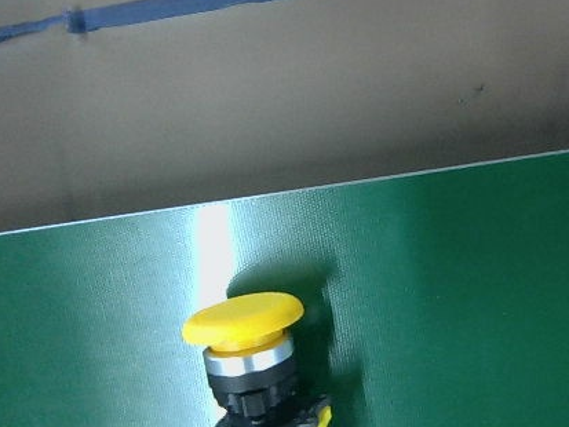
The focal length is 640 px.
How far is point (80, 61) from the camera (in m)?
0.301
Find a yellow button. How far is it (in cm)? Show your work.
Position in the image: (247, 325)
Edge pixels: (190, 342), (301, 305)
Span in the image = √((301 − 190)² + (342 − 305)²) = 117 px
Real span ≈ 3.8 cm
Depth = focal length × real span / span in the image = 640 × 3.8 / 117 = 20.8 cm
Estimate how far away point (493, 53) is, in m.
0.274
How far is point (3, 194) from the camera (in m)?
0.314
